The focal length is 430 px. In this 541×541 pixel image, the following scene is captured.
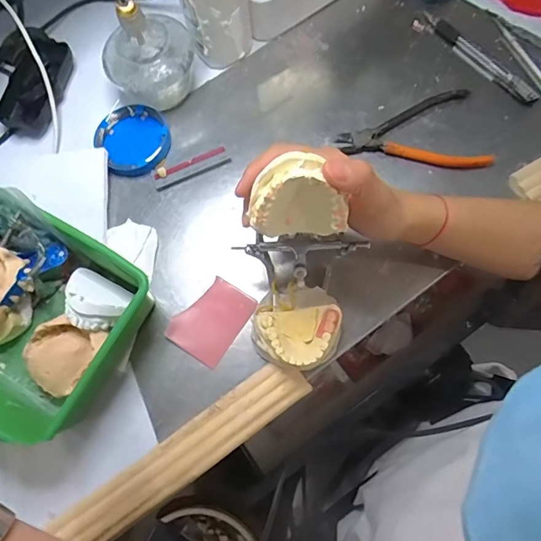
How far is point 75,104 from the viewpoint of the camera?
0.485 m

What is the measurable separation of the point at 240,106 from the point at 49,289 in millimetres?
268

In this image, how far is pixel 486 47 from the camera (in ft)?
1.561

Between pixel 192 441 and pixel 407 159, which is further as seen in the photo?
pixel 407 159

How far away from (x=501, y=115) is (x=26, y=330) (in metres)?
0.517

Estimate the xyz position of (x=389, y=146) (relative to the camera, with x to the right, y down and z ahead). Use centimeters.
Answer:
(12.0, -12.6, 43.8)

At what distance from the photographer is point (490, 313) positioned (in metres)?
0.402

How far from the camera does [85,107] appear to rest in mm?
484

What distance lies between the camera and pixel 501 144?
442 mm

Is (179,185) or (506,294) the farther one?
(179,185)

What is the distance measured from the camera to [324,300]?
39.1 centimetres

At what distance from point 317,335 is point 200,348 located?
0.356 ft

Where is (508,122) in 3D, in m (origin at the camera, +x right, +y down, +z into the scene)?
(0.247, -0.154, 0.450)

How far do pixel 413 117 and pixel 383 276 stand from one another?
0.179 meters

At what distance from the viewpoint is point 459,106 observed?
456 mm

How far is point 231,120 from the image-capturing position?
0.463 metres

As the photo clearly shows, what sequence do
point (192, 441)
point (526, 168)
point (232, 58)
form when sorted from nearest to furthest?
point (192, 441)
point (526, 168)
point (232, 58)

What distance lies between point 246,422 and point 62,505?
6.65 inches

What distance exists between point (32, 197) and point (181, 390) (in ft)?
0.816

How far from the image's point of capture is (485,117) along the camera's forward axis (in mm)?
453

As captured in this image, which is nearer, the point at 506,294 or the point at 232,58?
the point at 506,294

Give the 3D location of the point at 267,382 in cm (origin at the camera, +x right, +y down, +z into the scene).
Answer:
(-0.2, 9.9, 38.2)

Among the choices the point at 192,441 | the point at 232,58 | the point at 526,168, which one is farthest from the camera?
the point at 232,58
